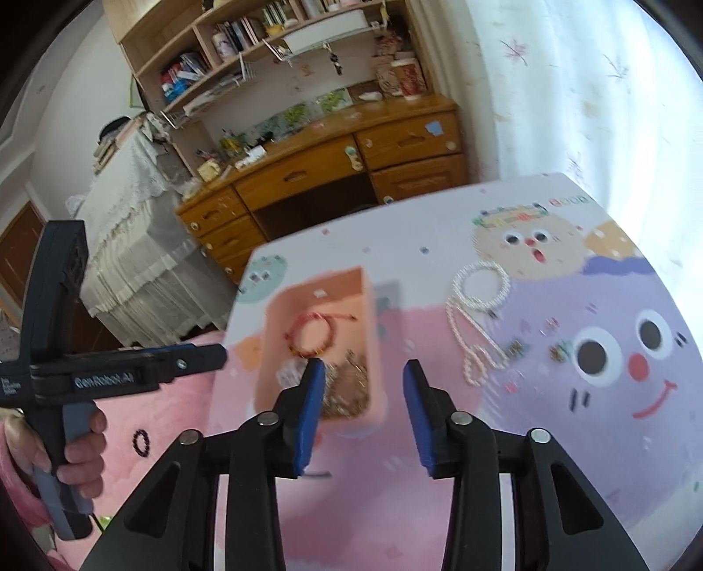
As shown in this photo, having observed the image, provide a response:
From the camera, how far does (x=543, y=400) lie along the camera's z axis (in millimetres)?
203

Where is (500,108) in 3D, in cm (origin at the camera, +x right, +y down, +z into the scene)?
(28.6, -40.4, 40.0)

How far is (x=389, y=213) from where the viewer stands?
0.46 metres

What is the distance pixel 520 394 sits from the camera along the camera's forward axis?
0.710ft

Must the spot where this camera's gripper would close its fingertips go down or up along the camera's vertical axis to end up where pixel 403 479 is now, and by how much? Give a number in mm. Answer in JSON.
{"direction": "down", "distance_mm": 125}

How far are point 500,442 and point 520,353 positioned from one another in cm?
20.7

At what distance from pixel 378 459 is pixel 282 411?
0.19 meters

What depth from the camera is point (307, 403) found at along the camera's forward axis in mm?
88

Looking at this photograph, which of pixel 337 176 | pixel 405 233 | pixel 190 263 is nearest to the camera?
pixel 405 233

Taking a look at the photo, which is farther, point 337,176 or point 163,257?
point 163,257

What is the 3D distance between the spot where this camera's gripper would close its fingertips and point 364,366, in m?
0.16

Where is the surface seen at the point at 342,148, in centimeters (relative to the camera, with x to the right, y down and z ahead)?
(-7.2, -51.3, 79.4)

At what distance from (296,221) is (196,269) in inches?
22.67

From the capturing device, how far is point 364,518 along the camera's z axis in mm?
191

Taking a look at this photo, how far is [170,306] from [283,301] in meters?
1.40

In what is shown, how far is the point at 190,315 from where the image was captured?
136.2 cm

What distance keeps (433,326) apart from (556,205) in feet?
1.02

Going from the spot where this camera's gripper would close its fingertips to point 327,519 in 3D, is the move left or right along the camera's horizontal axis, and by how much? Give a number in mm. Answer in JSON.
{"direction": "left", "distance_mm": 35}

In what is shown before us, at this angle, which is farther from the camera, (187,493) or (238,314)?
(238,314)

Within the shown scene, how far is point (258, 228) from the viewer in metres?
1.05

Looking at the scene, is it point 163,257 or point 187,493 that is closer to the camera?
point 187,493

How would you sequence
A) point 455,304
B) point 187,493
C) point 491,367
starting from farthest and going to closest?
point 455,304, point 491,367, point 187,493

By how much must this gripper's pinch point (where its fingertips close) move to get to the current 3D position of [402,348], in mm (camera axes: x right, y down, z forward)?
(42, 15, 163)

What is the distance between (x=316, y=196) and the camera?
0.99 m

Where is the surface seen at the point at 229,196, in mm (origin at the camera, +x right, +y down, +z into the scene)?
(-534, -421, 922)

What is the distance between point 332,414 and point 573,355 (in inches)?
10.28

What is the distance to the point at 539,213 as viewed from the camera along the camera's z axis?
1.133 feet
